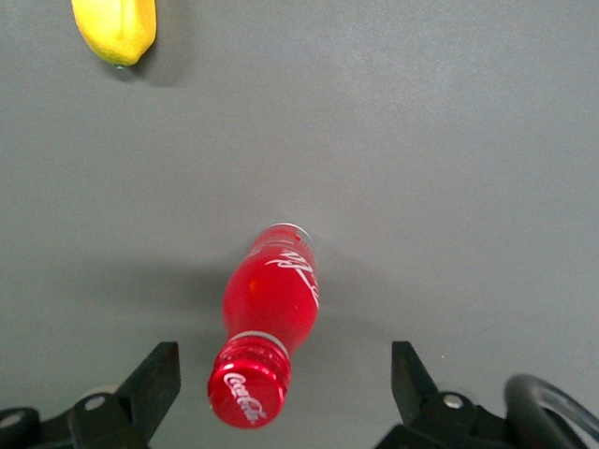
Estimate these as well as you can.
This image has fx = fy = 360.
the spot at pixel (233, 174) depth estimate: 28.8 centimetres
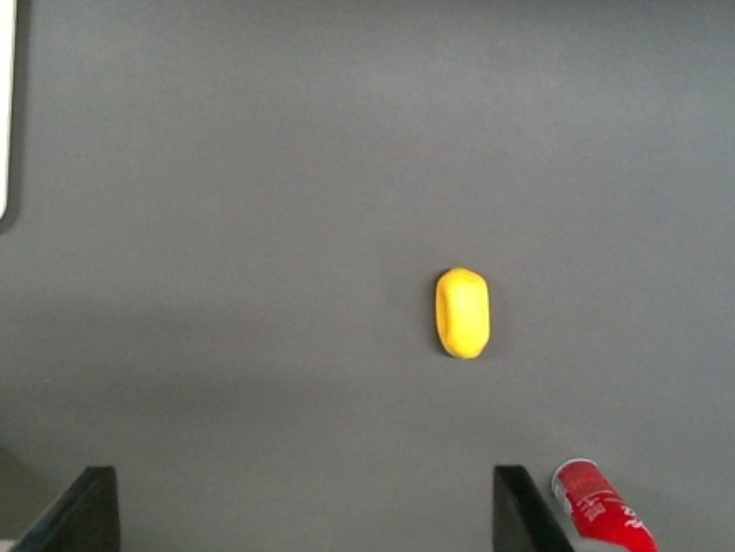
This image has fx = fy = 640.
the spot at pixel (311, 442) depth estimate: 62.4 centimetres
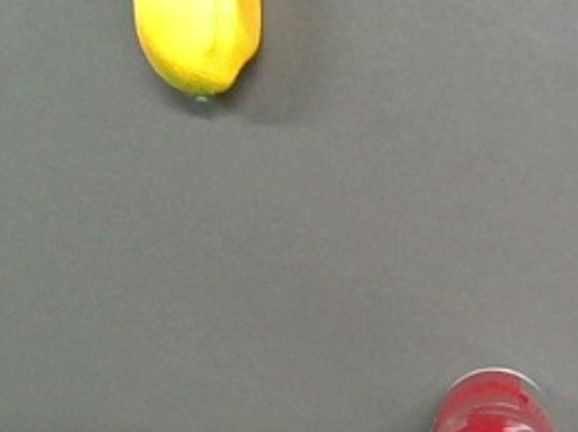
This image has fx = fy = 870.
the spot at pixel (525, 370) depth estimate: 36.3 centimetres
